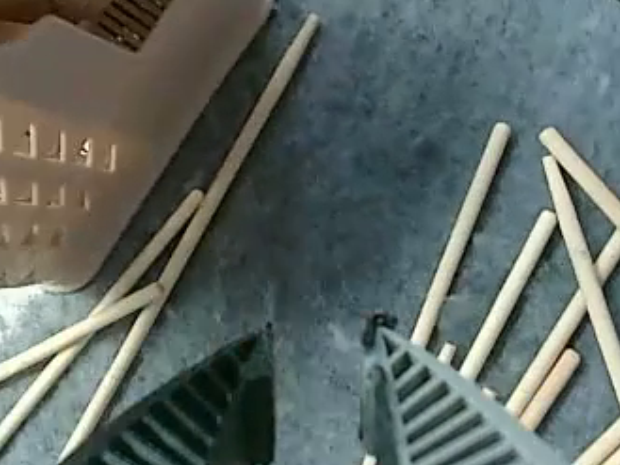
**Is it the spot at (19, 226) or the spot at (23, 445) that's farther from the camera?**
spot at (23, 445)

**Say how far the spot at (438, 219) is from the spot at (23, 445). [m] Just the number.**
0.173

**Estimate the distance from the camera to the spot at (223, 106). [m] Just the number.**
0.299

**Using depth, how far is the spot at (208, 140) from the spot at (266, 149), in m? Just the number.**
0.022

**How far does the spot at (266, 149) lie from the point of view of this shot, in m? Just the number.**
0.294

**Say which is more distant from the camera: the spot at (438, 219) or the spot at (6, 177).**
spot at (438, 219)

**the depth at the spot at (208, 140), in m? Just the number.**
0.300

